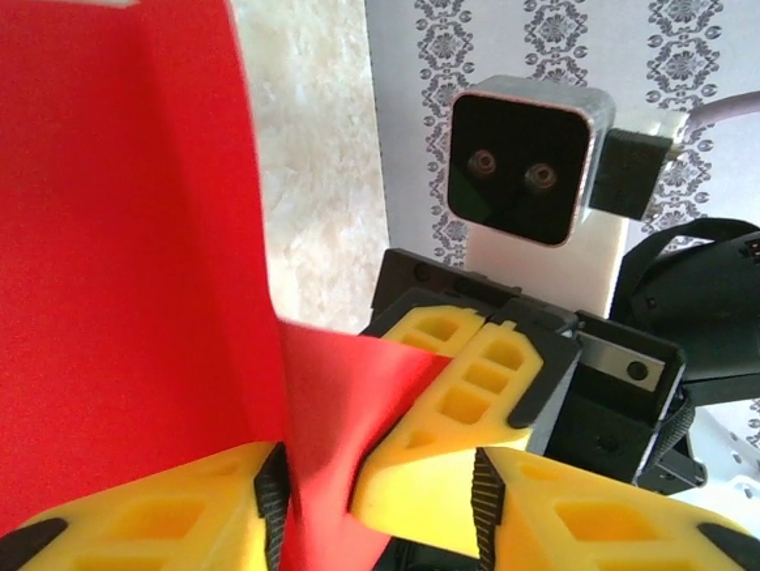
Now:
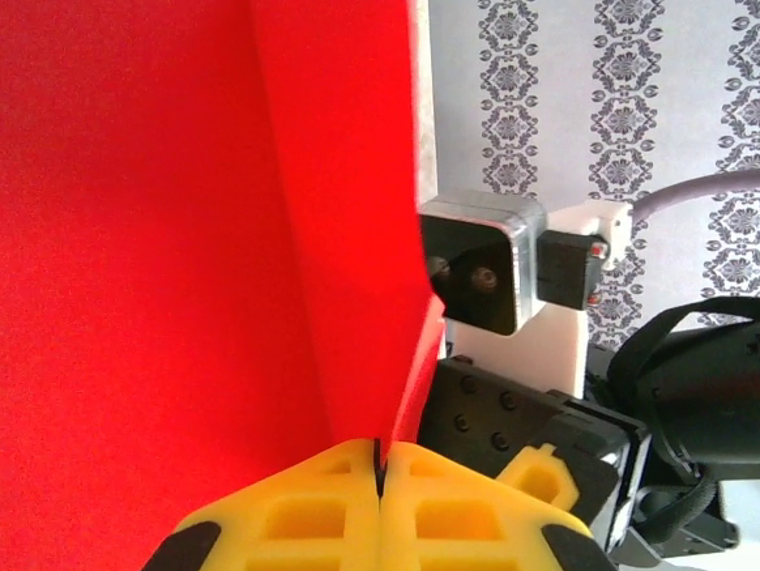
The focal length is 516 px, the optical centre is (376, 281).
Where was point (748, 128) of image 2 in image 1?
[672, 82]
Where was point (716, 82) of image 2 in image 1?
[639, 40]
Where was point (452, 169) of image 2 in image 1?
[397, 140]
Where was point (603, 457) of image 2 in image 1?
moved
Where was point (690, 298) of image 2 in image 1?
hidden
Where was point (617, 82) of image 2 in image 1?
[547, 45]
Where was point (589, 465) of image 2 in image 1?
moved
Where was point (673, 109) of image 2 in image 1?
[602, 68]
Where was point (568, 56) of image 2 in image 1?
[500, 22]
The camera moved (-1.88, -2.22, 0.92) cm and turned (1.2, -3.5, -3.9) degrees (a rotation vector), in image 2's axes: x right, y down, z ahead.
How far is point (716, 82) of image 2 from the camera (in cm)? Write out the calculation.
Same point in image 1: (639, 40)
Lens distortion: small
With the camera's turn undone = (639, 40) rotated by (-1.2, 3.5, 3.9) degrees = (693, 65)
Disparity in x = 693 - 716 = -23 px
Pixels from centre = 693 - 376 = 317 px
Depth = (focal length · move right - pixels from centre · move ahead) / disparity = (516 · (-1.88) - 317 · 0.92) / (-23) = (-970.08 - 291.64) / (-23) = -1261.72 / (-23) = 54.9 cm
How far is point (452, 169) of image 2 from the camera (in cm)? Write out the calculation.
Same point in image 1: (397, 140)
Lens distortion: small
With the camera's turn undone = (397, 140) rotated by (-1.2, 3.5, 3.9) degrees = (438, 154)
Disparity in y = 154 - 169 = -15 px
Pixels from centre = 154 - 281 = -127 px
Depth = (focal length · move down - pixels from centre · move ahead) / disparity = (516 · (-2.22) - (-127) · 0.92) / (-15) = (-1145.52 - (-116.84)) / (-15) = -1028.68 / (-15) = 68.6 cm
